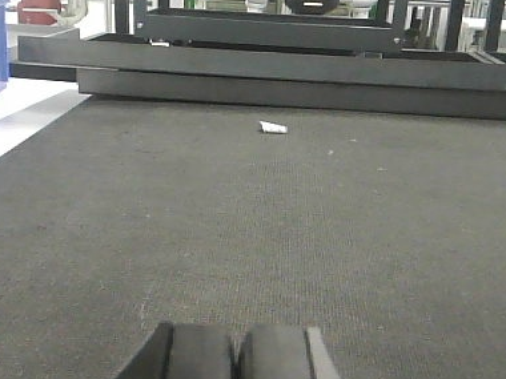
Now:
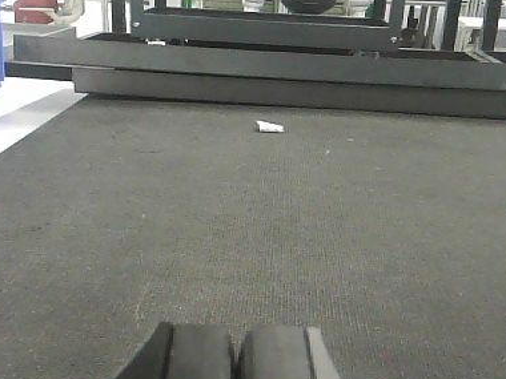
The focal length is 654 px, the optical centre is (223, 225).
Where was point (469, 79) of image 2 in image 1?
[472, 79]
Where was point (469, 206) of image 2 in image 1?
[472, 207]
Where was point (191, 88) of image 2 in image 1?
[194, 89]
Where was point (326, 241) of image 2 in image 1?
[330, 241]
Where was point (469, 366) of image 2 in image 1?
[472, 365]
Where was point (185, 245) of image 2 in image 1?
[190, 245]
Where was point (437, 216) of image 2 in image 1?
[440, 216]
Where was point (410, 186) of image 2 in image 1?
[413, 187]
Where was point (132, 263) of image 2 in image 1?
[137, 263]
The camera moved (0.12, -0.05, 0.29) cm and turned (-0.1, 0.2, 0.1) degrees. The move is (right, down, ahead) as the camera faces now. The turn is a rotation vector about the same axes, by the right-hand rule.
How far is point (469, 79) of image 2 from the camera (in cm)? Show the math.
Same point in image 1: (472, 79)
Lens distortion: small
Corrected for the turn = (472, 79) rotated by (0.1, -0.2, -0.1) degrees = (469, 78)
Parallax in y = 78 - 79 = -1 px, too small to triangulate
Depth by eye ≈ 92.5 cm
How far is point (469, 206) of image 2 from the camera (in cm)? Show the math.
Same point in image 1: (472, 207)
Lens distortion: small
Corrected for the turn = (472, 207) rotated by (0.1, -0.2, -0.1) degrees = (469, 205)
Parallax in y = 205 - 206 = -1 px, too small to triangulate
Depth by eye ≈ 61.3 cm
